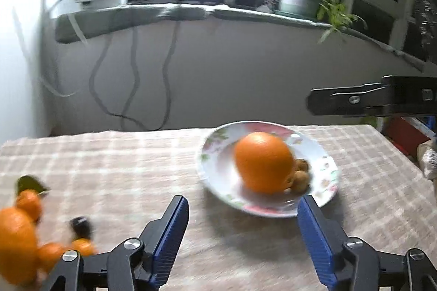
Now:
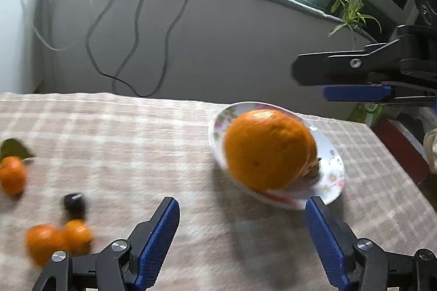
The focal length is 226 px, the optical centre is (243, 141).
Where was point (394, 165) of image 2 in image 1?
[403, 161]
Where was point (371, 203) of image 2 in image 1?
[376, 204]
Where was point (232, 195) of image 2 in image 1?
[222, 211]
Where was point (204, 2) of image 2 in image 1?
[193, 33]
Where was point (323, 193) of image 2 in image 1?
[315, 198]
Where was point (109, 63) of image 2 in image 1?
[115, 103]
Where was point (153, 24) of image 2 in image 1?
[150, 62]
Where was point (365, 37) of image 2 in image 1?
[359, 37]
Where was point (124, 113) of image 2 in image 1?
[125, 147]
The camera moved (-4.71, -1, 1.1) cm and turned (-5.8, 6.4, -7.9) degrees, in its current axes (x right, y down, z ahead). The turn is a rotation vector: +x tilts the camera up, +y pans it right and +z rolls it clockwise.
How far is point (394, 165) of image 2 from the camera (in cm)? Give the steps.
Same point in image 1: (403, 161)
Lens distortion: too large to triangulate
Estimated depth ≈ 40.5 cm
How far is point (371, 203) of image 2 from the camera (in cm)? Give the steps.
Same point in image 1: (376, 204)
Lens distortion: too large to triangulate
Estimated depth ≈ 29.0 cm
